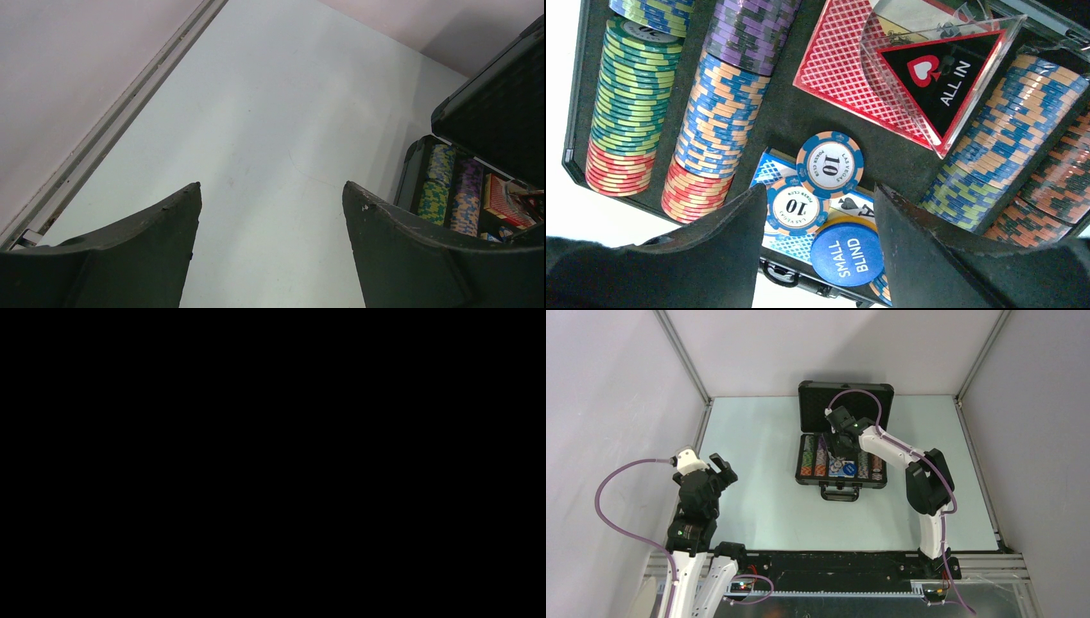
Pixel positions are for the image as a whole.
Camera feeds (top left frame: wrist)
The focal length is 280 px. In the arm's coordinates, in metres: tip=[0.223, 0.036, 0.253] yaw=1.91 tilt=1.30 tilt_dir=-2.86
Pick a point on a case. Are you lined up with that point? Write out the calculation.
Case: pixel (417, 173)
Spot straight below the gripper: (235, 243)
Error right in the image: about 0.271 m
Error up in the image: about 0.103 m
Image right, in the arm's axes = (cos(yaw), sin(yaw)) = (cos(1.91), sin(1.91)) = (-0.333, 0.943)
Image up, in the arm's axes = (-sin(yaw), cos(yaw)) = (-0.943, -0.333)
Move = error right * image right + error up * image up = 0.271 * (-0.333, 0.943) + 0.103 * (-0.943, -0.333) = (-0.187, 0.221) m
Goal = tip + move = (0.223, 0.036) + (-0.187, 0.221) = (0.036, 0.257) m
Distance to move = sqrt((-0.187)^2 + 0.221^2) = 0.289 m
Lined up (within 0.02 m)? 0.289 >= 0.02, so no
